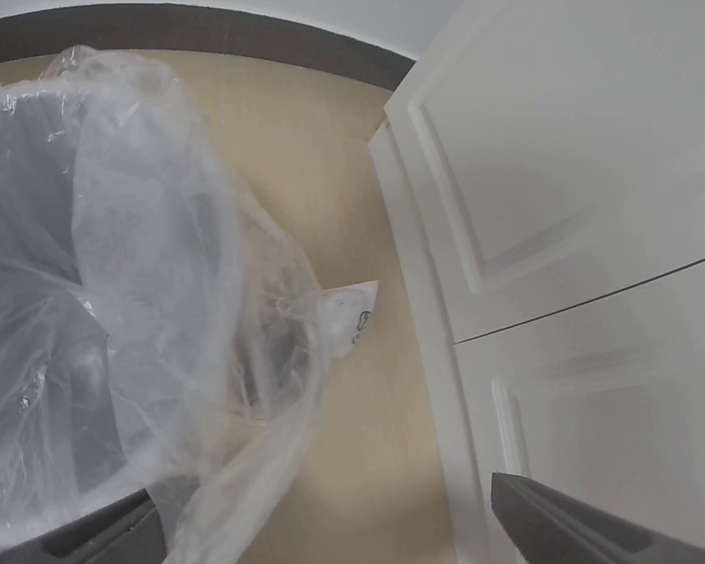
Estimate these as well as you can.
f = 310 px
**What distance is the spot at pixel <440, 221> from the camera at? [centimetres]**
About 40.1 cm from the camera.

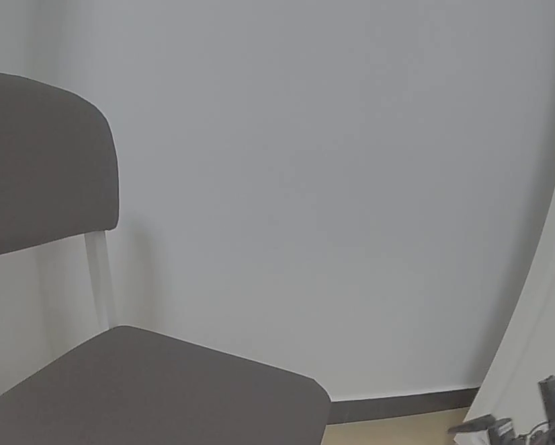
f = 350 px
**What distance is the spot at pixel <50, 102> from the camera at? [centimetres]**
About 38.9 cm from the camera.

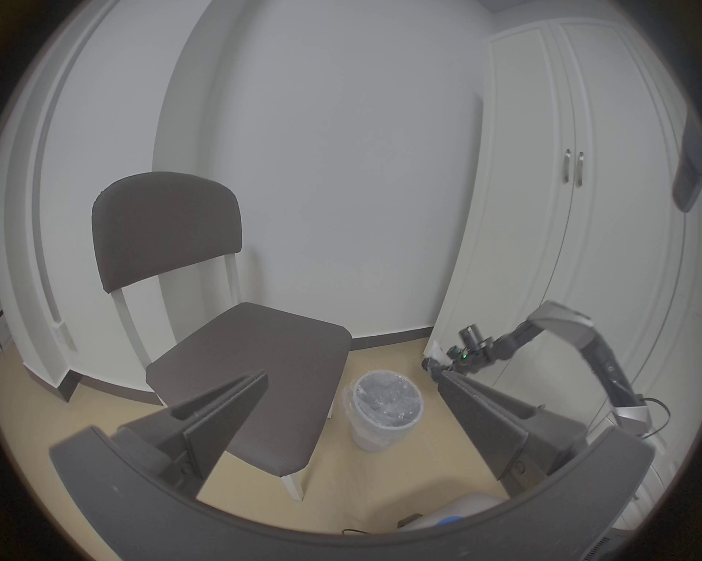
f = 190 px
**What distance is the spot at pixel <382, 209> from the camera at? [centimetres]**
About 78.7 cm from the camera.

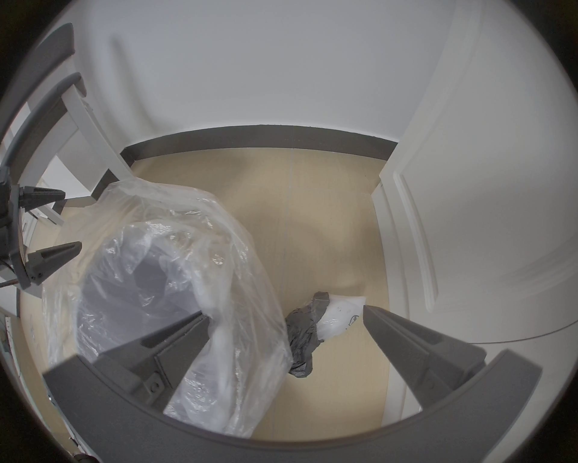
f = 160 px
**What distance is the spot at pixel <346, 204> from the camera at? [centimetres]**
About 44.1 cm from the camera.

